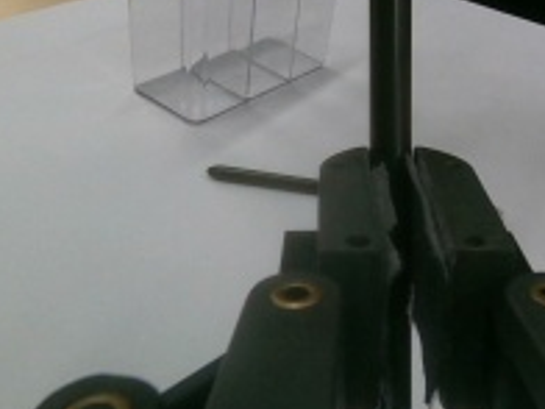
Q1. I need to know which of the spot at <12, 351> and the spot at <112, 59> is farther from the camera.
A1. spot at <112, 59>

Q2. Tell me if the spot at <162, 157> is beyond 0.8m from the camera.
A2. no

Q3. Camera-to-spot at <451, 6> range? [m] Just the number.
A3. 0.540

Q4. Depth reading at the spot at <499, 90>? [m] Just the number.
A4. 0.421

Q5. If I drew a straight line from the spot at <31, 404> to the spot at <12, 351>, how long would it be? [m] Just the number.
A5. 0.024

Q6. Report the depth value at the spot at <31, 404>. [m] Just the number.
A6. 0.212

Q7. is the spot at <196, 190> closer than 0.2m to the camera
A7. no

